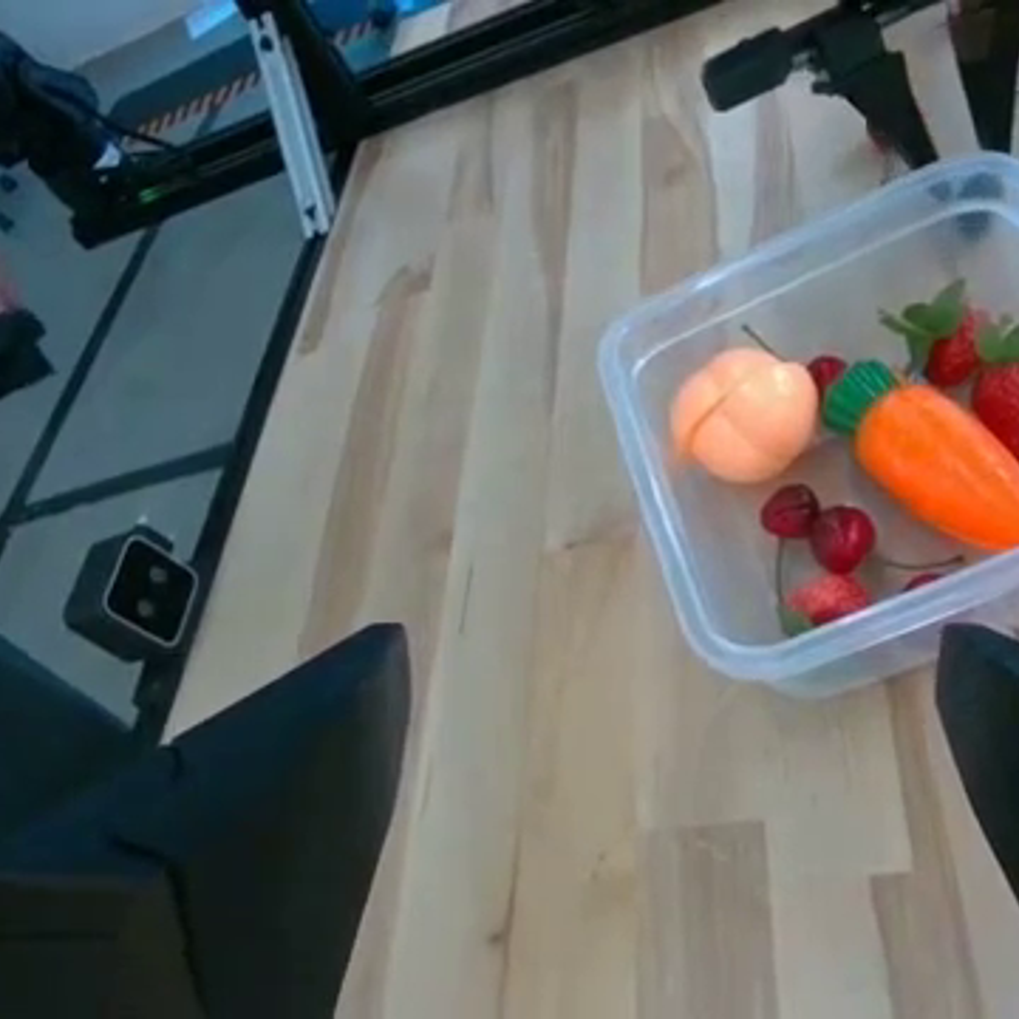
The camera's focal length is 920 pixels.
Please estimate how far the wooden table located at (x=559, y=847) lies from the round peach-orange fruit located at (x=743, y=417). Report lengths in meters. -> 0.164
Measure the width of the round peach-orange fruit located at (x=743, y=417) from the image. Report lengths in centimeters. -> 5.5
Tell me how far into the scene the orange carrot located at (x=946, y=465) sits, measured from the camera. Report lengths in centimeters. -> 30.0
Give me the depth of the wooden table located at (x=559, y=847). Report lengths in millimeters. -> 311
